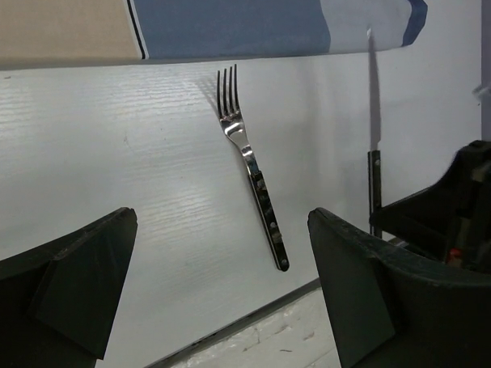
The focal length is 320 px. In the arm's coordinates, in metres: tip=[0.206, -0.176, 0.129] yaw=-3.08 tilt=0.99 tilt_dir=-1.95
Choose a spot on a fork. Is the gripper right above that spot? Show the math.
Fork: at (229, 112)
Spot straight below the gripper: (144, 195)
Error right in the picture ≈ 0.079 m
Error up in the picture ≈ 0.071 m
Picture right, in the arm's axes = (cos(yaw), sin(yaw)) = (cos(-3.08), sin(-3.08)) = (-0.998, -0.062)
Picture up, in the arm's axes = (-sin(yaw), cos(yaw)) = (0.062, -0.998)
Move = error right * picture right + error up * picture up = 0.079 * (-0.998, -0.062) + 0.071 * (0.062, -0.998) = (-0.074, -0.076) m
New position = tip + move = (0.206, -0.176) + (-0.074, -0.076) = (0.132, -0.252) m
Length of the move = sqrt((-0.074)^2 + (-0.076)^2) = 0.106 m
Lined up (within 0.02 m)? 0.106 >= 0.02, so no
